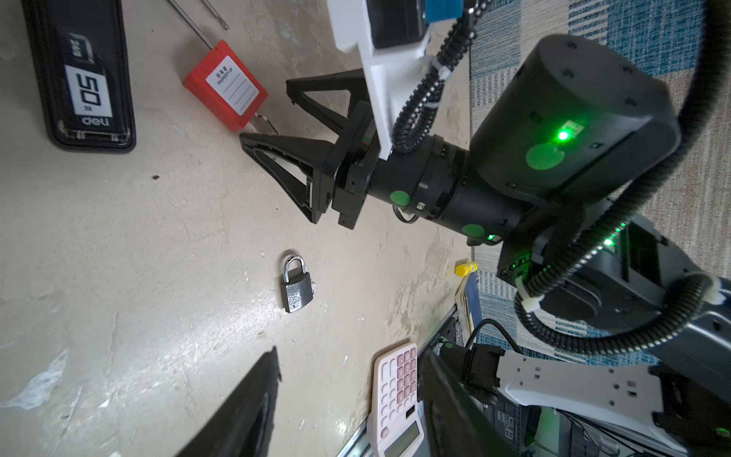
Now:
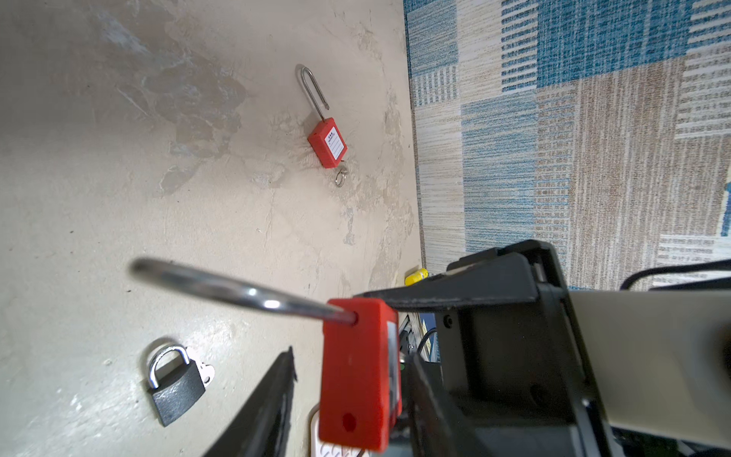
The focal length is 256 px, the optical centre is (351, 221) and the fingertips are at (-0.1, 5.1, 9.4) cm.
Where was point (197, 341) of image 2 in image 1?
[309, 260]
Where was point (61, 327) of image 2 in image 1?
[244, 221]
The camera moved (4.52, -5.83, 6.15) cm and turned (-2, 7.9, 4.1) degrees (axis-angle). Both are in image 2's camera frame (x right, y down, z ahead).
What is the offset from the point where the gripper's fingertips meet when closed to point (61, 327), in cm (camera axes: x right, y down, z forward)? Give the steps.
In image 1: (244, 221)
Lens distortion: small
Without the rotation = (244, 221) rotated by (2, -7.9, -4.1) degrees = (200, 221)
Shift in x = 200 - 61 = 139 px
Pixels from centre = 200 - 351 = -151 px
Depth = (focal length * move right - pixels from centre * move ahead) / shift = (256 * 4.52 - (-151) * 6.15) / 139 = (1157.12 - (-928.65)) / 139 = 2085.77 / 139 = 15.0 cm
Right of the camera ~ -17.0 cm
Down from the camera ~ 5.9 cm
Offset = (right, down, depth) - fingertips = (-17.0, 5.9, 15.0) - (-0.1, 5.1, 9.4) = (-16.9, 0.8, 5.6) cm
Between the fingers? no
